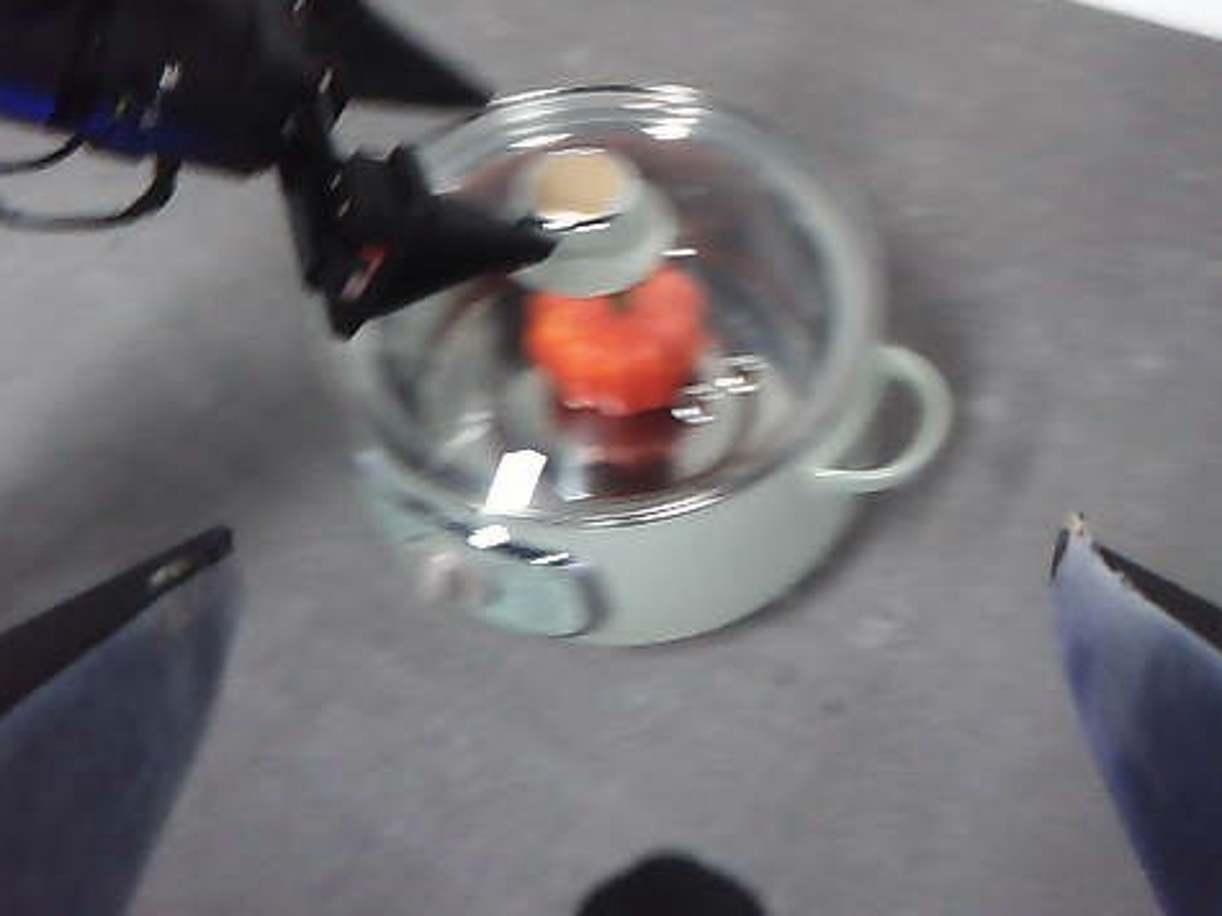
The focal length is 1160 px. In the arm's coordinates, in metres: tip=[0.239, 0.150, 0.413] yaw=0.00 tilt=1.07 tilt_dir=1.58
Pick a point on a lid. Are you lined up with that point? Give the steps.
Lid: pixel (616, 384)
Where the gripper would land if lowered vertically: below the image
Offset right in the image ~ -0.020 m
Offset up in the image ~ 0.259 m
Image right, in the arm's axes = (cos(yaw), sin(yaw)) = (cos(0.00), sin(0.00)) = (1.000, 0.000)
Image up, in the arm's axes = (-sin(yaw), cos(yaw)) = (0.000, 1.000)
Move = offset right * image right + offset up * image up = -0.020 * (1.000, 0.000) + 0.259 * (0.000, 1.000) = (-0.020, 0.259) m
Target = tip + move = (0.239, 0.150) + (-0.020, 0.259) = (0.219, 0.409) m
Distance to move = sqrt((-0.020)**2 + 0.259**2) = 0.260 m
Lined up (within 0.02 m)? 0.260 >= 0.02, so no
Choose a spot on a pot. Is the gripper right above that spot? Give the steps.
Pot: pixel (598, 521)
Where the gripper would land if lowered vertically: below the image
Offset right in the image ~ -0.023 m
Offset up in the image ~ 0.158 m
Image right, in the arm's axes = (cos(yaw), sin(yaw)) = (cos(0.00), sin(0.00)) = (1.000, 0.000)
Image up, in the arm's axes = (-sin(yaw), cos(yaw)) = (0.000, 1.000)
Move = offset right * image right + offset up * image up = -0.023 * (1.000, 0.000) + 0.158 * (0.000, 1.000) = (-0.023, 0.158) m
Target = tip + move = (0.239, 0.150) + (-0.023, 0.158) = (0.216, 0.308) m
Distance to move = sqrt((-0.023)**2 + 0.158**2) = 0.160 m
Lined up (within 0.02 m)? 0.160 >= 0.02, so no
